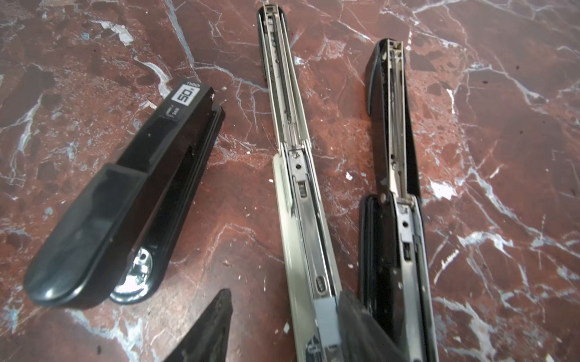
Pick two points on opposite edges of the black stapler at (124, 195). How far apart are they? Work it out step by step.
Real size ≈ 5.8 cm
Opposite edges: (95, 175), (178, 234)
Apparent size = √((178 - 95)² + (234 - 175)²) = 102 px
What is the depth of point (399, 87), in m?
0.166
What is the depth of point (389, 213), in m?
0.134
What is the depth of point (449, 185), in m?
0.171
